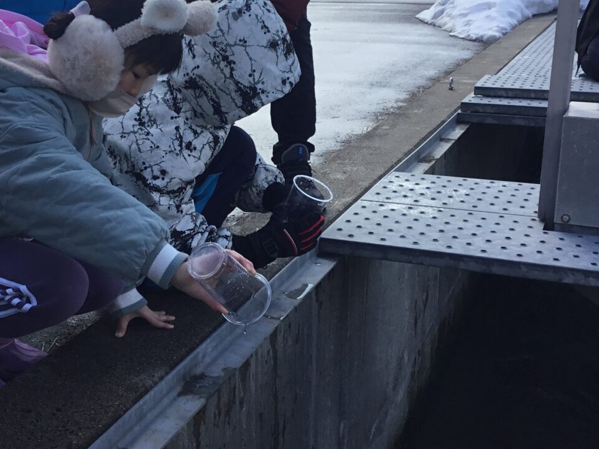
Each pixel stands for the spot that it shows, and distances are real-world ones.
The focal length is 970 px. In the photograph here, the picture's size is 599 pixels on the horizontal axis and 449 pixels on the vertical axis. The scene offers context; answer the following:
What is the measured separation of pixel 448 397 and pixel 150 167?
241cm

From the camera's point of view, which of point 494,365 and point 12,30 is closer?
point 12,30

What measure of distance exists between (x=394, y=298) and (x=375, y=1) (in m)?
10.5

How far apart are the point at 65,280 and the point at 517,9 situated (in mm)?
8718

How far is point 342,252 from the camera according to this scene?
113 inches

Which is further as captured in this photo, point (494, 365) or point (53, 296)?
point (494, 365)

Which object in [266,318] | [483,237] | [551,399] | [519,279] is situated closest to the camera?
[266,318]

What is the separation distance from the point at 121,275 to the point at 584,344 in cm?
349

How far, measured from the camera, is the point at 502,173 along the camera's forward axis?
567 centimetres

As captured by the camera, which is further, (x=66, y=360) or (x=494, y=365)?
(x=494, y=365)

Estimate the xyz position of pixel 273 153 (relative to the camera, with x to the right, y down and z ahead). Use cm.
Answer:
(-9, -25, 336)

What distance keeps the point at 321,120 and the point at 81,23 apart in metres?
3.30

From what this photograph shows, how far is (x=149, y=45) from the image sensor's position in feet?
6.58

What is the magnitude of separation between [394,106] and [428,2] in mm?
8094

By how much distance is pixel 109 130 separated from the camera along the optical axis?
249cm

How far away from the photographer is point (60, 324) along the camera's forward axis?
8.40ft

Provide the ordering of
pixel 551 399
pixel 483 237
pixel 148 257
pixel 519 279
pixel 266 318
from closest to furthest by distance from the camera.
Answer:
pixel 148 257, pixel 266 318, pixel 483 237, pixel 551 399, pixel 519 279

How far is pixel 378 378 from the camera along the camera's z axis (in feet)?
11.3

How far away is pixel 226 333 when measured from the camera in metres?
2.32

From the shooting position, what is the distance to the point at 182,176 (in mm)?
2482

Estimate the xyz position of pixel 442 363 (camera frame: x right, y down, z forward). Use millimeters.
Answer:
(655, 638, 4623)

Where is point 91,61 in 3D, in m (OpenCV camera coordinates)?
(-0.42, -0.33, 1.94)

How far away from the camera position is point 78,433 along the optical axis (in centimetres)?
183
